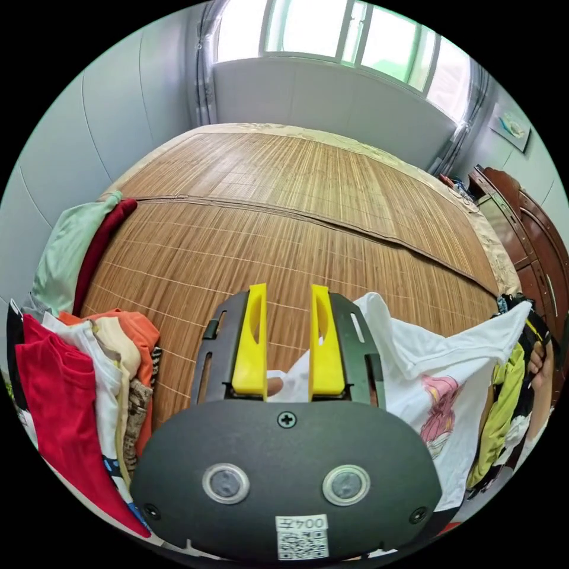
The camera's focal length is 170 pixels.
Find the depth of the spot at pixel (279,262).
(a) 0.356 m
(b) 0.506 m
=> a
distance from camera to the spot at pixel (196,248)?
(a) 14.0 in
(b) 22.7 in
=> a
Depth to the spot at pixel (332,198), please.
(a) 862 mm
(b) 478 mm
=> b
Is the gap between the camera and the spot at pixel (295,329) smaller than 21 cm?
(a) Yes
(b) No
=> b
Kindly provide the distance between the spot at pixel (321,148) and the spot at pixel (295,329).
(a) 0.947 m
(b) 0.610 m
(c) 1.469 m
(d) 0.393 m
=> a
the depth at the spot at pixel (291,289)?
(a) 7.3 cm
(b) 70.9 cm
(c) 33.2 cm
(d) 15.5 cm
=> c
